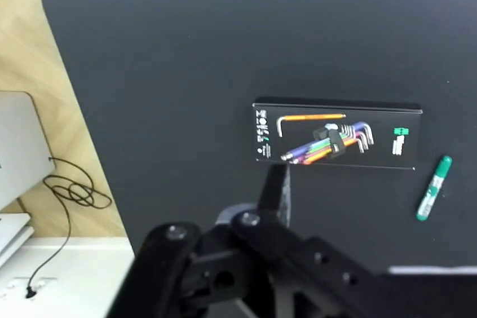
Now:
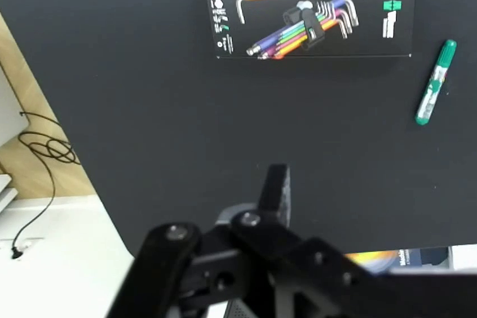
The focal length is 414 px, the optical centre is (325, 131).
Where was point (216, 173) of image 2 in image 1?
hidden
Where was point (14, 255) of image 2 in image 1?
[28, 295]
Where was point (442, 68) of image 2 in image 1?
[440, 177]
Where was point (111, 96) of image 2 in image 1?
[161, 180]
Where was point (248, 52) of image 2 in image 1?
[282, 158]
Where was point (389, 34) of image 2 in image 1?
[398, 152]
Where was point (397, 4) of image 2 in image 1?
[405, 130]
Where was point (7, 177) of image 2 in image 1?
[27, 216]
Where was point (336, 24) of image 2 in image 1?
[356, 142]
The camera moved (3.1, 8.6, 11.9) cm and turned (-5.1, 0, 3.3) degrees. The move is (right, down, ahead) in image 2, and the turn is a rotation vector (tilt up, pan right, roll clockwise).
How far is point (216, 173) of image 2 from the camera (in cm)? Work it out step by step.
Same point in image 1: hidden, so can't triangulate
Depth ≈ 65.1 cm
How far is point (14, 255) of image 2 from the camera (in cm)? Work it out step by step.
Same point in image 1: (28, 295)
Lens distortion: small
With the camera's turn undone = (28, 295) rotated by (5.1, 0, -3.3) degrees = (46, 270)
Disparity in x = 46 - 14 = 32 px
Pixels from centre = 46 - 325 = -279 px
Depth = (focal length · move right - pixels from centre · move ahead) / disparity = (414 · 3.1 - (-279) · 11.9) / 32 = (1283.4 - (-3320.1)) / 32 = 4603.5 / 32 = 143.9 cm
